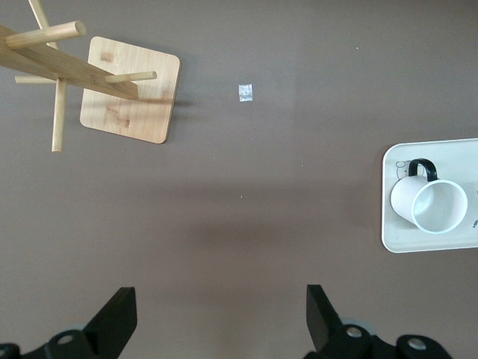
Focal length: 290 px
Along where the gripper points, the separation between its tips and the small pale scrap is 38.6 centimetres.
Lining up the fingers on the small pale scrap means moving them 1.6 centimetres right and 20.1 centimetres up.
